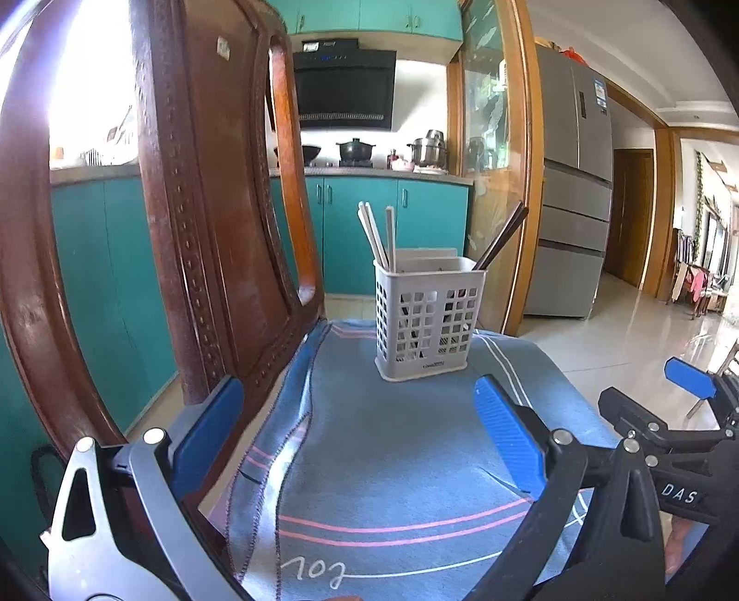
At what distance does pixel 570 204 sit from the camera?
128.6 cm

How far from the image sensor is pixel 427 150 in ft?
5.601

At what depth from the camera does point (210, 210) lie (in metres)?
0.196

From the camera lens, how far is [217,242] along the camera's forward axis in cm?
20.4

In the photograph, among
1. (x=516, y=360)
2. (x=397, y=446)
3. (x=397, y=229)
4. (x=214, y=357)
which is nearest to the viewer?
(x=214, y=357)

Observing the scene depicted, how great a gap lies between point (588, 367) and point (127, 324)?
1.923 metres

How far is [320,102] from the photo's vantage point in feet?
5.321

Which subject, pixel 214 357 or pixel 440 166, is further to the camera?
pixel 440 166

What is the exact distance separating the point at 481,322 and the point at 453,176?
2.715 feet

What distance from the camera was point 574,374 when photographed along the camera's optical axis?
102.9 centimetres

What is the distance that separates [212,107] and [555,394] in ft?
1.689

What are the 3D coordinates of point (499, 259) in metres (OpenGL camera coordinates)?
(0.644, 0.173, -1.156)

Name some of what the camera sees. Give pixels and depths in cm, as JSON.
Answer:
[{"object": "blue striped cloth", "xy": [393, 463], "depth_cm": 24.5}, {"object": "white perforated utensil holder", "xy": [427, 319], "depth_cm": 35.0}]

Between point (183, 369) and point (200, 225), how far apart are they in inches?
4.16

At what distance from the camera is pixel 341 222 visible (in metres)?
1.590

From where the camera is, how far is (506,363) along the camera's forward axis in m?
0.387

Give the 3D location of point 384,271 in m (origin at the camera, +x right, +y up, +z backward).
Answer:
(0.031, 0.031, -0.329)

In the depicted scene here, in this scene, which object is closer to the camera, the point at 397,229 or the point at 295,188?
the point at 295,188
